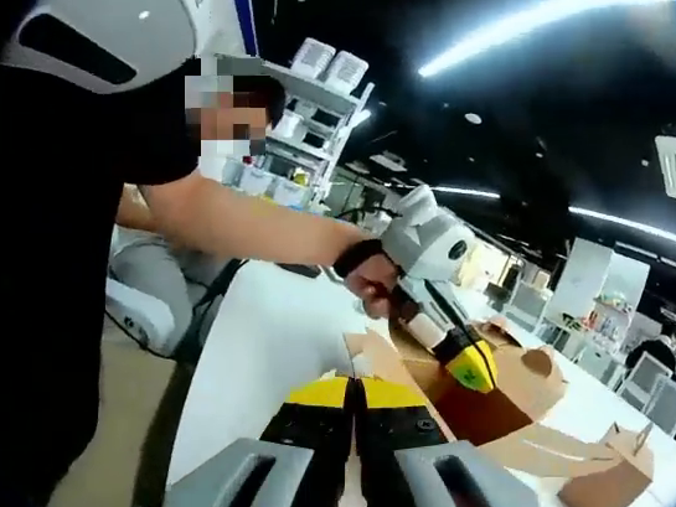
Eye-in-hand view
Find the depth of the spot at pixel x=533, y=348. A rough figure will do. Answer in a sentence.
The photo places the spot at pixel x=533, y=348 at a depth of 20 cm.
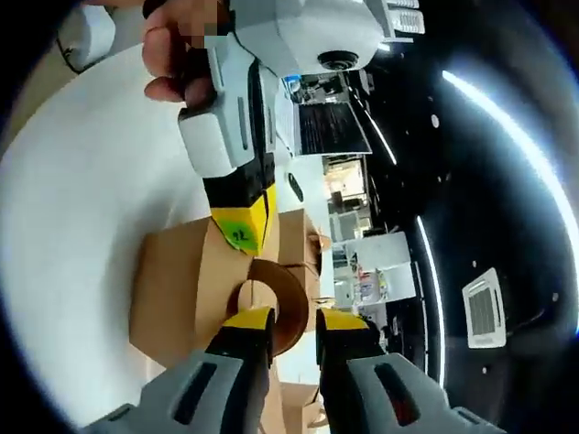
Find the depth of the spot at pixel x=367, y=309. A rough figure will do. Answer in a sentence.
The photo places the spot at pixel x=367, y=309 at a depth of 480 cm.
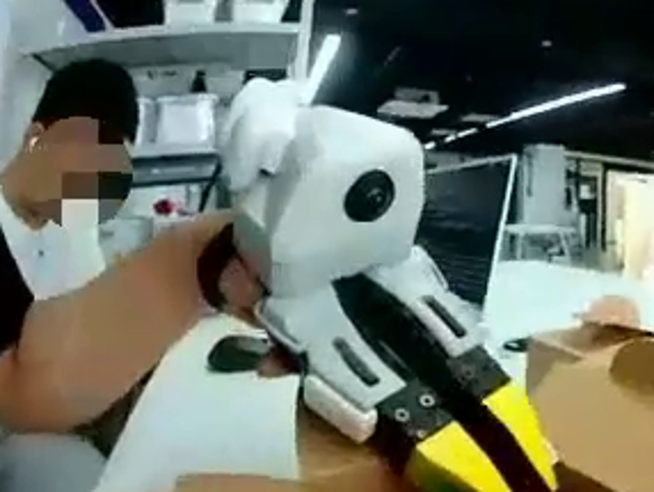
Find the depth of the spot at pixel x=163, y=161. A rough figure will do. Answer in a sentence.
The photo places the spot at pixel x=163, y=161 at a depth of 220 cm.
